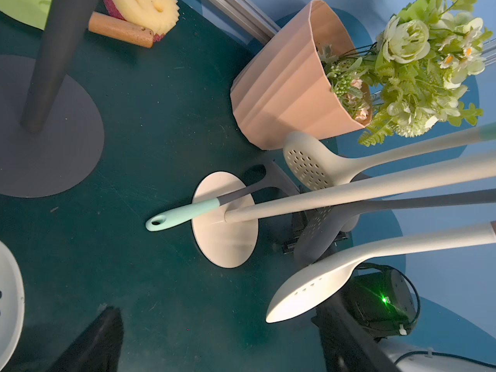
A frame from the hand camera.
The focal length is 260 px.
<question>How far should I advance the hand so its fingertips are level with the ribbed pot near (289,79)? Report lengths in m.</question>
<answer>0.313</answer>
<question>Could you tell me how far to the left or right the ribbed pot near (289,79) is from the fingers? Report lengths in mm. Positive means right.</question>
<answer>96</answer>
